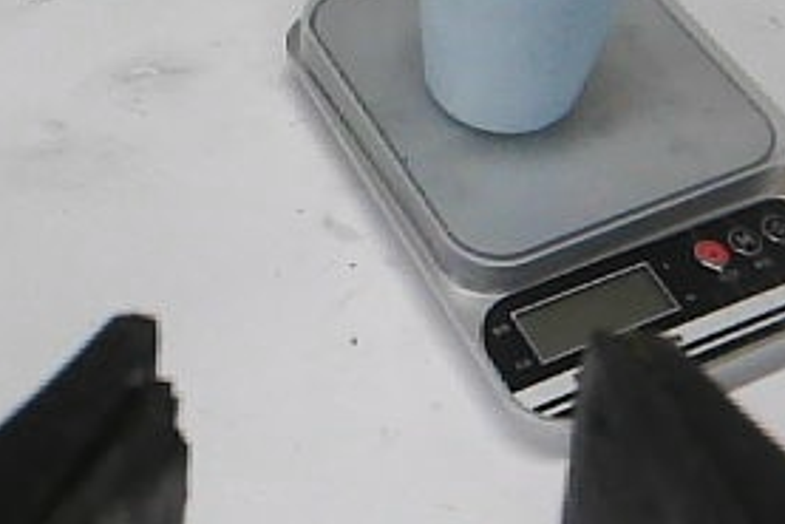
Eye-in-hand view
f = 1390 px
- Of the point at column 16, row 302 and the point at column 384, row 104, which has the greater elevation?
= point at column 384, row 104
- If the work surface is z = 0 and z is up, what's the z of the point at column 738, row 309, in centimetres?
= 2.1
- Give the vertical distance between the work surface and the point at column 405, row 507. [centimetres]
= 0.0
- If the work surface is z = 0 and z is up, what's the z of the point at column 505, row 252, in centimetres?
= 3.6
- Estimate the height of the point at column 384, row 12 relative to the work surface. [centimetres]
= 3.9
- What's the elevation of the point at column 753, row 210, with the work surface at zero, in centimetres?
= 2.1
